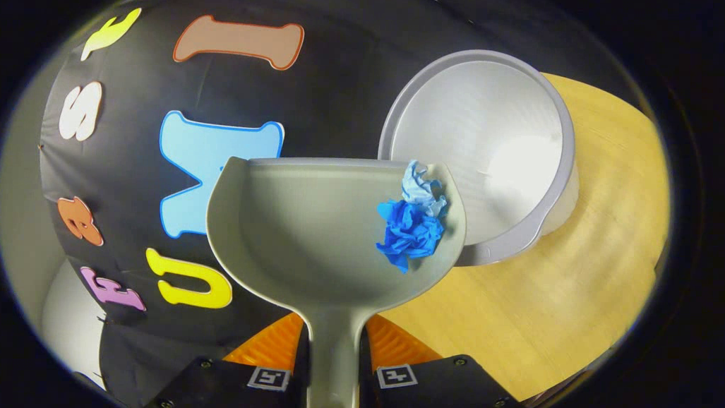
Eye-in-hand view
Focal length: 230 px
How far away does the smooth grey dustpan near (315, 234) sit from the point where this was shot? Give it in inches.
6.7
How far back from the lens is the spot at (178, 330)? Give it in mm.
522
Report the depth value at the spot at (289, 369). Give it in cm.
6.7
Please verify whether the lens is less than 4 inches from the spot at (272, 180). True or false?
False
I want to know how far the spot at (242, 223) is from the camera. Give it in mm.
164
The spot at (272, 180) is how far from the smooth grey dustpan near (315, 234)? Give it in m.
0.068
